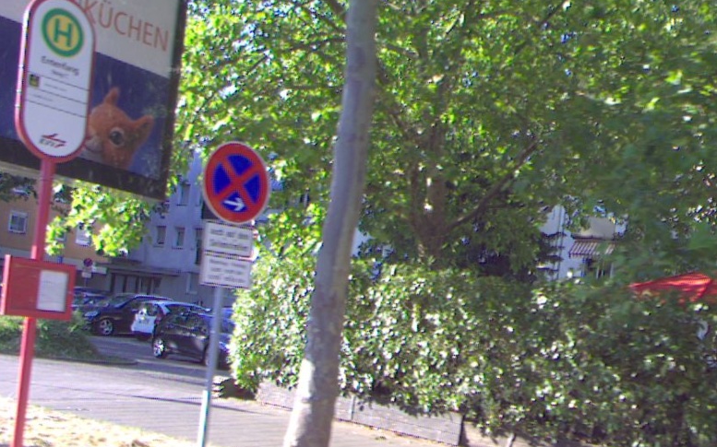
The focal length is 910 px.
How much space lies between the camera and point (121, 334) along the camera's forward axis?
1470 inches

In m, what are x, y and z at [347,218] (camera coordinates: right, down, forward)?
(-0.06, -0.02, 7.48)

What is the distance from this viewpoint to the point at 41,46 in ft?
24.5

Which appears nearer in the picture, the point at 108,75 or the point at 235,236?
the point at 235,236

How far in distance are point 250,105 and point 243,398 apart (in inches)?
244

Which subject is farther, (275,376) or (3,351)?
(3,351)

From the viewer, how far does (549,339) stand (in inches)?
445

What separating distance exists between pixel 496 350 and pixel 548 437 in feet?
4.29

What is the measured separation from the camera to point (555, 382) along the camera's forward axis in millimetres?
11419

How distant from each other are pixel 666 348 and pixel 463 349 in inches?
111

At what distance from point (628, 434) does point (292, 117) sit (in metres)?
5.65

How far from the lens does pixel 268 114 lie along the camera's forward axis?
36.4 feet

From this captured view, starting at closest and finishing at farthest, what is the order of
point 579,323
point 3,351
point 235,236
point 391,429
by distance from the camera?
point 235,236, point 579,323, point 391,429, point 3,351

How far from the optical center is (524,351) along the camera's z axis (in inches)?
445

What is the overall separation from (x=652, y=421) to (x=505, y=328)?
2266mm

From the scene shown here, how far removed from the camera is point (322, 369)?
24.2 feet

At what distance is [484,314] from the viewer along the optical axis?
40.9 feet

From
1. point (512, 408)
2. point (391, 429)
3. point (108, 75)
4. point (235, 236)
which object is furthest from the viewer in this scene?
point (391, 429)

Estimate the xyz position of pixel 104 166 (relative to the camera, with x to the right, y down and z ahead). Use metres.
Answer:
(-2.54, -0.51, 10.17)

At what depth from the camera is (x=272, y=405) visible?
1483 cm

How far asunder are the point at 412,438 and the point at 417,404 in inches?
23.5

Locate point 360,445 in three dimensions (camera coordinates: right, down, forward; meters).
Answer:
(0.03, 2.79, 11.85)
